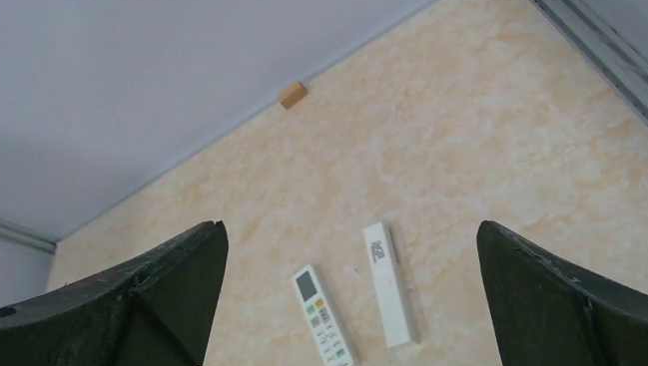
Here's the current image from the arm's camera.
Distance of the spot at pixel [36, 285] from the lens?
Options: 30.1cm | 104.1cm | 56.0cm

104.1cm

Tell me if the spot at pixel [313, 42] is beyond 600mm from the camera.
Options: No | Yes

Yes

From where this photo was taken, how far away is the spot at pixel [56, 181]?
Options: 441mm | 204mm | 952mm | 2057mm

952mm

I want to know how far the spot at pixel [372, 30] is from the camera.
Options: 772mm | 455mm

772mm

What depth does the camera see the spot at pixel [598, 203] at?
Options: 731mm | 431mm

431mm

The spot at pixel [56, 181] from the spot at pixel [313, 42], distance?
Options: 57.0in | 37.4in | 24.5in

24.5in

